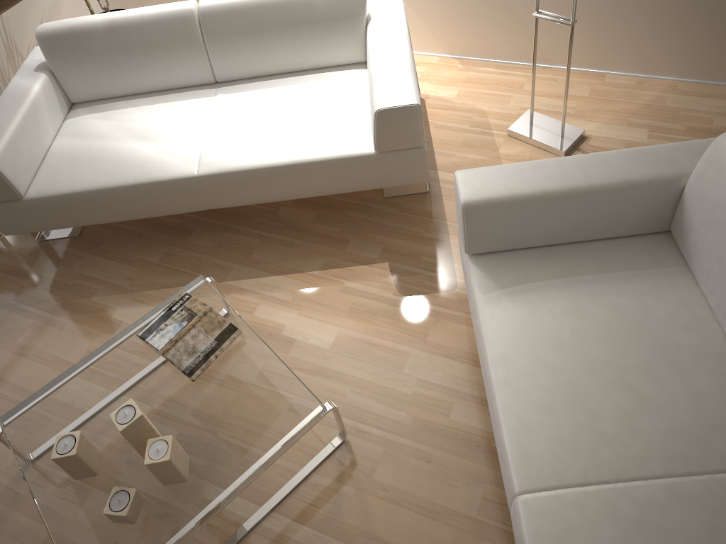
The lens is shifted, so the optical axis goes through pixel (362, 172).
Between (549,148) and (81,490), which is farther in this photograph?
(549,148)

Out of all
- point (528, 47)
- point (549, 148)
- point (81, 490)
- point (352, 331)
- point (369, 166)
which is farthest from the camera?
point (528, 47)

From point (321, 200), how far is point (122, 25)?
1.14 metres

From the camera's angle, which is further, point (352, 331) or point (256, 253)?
point (256, 253)

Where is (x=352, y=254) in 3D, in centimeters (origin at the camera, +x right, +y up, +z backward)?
(-4, -33, -247)

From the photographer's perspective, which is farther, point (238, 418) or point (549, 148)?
point (549, 148)

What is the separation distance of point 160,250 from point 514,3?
2022 millimetres

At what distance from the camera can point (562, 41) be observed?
308cm

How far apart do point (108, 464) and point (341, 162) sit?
1.23m

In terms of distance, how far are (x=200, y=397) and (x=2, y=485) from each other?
30.1 inches

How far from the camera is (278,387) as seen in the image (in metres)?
1.82

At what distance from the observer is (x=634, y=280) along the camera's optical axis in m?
1.73

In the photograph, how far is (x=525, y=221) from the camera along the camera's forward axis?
1.82 metres

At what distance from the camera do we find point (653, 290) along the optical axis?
1.70 meters

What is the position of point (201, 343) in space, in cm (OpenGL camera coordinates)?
(-50, -53, -191)

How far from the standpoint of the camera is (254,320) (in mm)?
2306

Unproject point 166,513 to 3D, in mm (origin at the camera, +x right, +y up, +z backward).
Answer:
(-505, -878, -1599)

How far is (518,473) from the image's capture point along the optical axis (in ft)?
4.67

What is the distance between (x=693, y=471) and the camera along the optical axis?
136 centimetres

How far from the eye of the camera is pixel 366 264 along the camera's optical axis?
242cm

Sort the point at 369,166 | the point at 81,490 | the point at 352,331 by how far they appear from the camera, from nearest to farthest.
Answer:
1. the point at 81,490
2. the point at 352,331
3. the point at 369,166

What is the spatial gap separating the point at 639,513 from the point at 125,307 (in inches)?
74.9

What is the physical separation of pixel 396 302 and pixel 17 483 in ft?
4.47
